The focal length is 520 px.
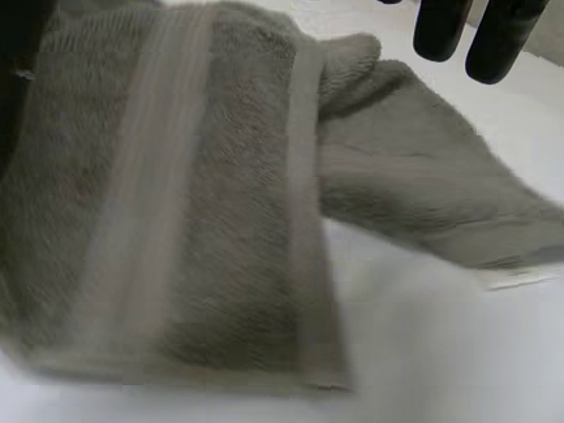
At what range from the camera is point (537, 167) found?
0.404 m

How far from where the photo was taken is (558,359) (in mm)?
256

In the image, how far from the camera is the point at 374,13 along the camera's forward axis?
643mm

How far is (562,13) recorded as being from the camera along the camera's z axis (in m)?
0.607

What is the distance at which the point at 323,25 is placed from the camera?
550 millimetres

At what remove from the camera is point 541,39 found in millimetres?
633

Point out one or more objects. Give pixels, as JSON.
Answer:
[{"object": "towel", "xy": [198, 211]}]

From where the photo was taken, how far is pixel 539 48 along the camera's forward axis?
63.7 cm

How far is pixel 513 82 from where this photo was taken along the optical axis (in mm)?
546
